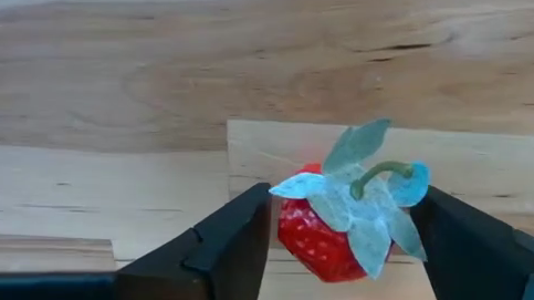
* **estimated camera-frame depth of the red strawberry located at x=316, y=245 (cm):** 8.2
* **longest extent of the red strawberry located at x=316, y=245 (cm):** 2.4
